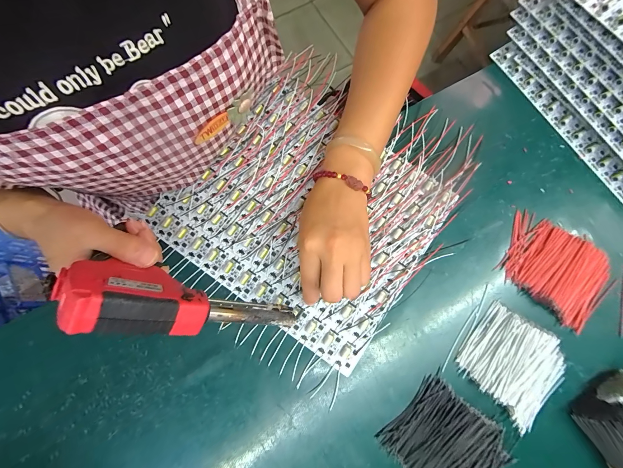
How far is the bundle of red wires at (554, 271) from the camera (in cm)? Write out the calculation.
Opposite edges: (512, 226), (608, 289)
True size: about 13.1 cm
Size in the image = sqrt((608 - 512)^2 + (289 - 226)^2) = 115 px
Focal length: about 270 px
Distance = focal length * true size / size in the image = 270 * 13.1 / 115 = 30.8 cm
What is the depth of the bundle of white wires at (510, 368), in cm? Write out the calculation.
Opposite edges: (465, 337), (551, 395)
True size: about 10.8 cm
Size in the image = sqrt((551 - 465)^2 + (395 - 337)^2) = 104 px
Distance = focal length * true size / size in the image = 270 * 10.8 / 104 = 28.0 cm
